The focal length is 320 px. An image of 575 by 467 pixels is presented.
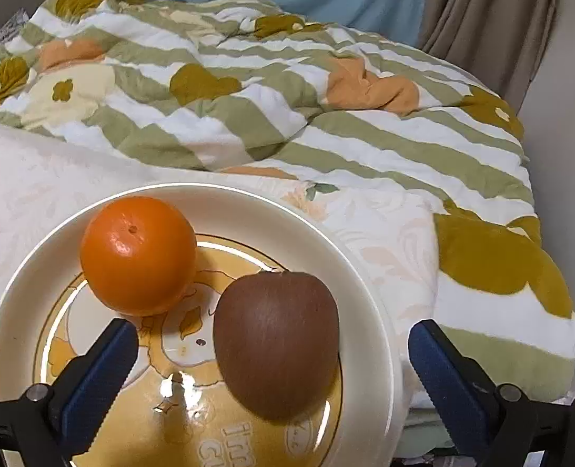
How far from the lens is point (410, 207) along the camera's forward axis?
0.204m

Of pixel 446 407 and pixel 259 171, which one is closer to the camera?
pixel 446 407

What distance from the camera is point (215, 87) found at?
22.30 inches

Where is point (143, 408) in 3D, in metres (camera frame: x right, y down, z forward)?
(-0.068, 0.084, 0.127)

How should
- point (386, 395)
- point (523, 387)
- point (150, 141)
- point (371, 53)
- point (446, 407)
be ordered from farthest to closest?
point (371, 53) → point (150, 141) → point (523, 387) → point (386, 395) → point (446, 407)

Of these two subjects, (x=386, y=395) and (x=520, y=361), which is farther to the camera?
(x=520, y=361)

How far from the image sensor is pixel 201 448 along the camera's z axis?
11.9 centimetres

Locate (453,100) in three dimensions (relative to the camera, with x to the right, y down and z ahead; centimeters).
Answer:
(41.0, -32.2, 66.8)

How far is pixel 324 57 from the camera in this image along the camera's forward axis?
66.7cm

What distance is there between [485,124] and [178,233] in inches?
29.87

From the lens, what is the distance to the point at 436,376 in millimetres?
84

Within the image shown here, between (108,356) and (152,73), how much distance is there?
696mm

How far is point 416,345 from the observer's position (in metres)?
0.101

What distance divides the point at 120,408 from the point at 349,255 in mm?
136

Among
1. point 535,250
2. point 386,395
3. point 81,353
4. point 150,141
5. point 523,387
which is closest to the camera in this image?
point 386,395

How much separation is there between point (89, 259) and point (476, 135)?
71.8 centimetres

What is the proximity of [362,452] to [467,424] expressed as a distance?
0.197ft

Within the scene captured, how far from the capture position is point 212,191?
0.557 ft

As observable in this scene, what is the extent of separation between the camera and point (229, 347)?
0.119 m

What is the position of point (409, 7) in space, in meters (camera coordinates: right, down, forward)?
(0.496, -0.892, 0.981)

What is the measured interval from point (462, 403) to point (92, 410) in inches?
3.89

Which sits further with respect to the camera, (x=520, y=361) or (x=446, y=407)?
(x=520, y=361)

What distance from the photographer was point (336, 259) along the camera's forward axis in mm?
152
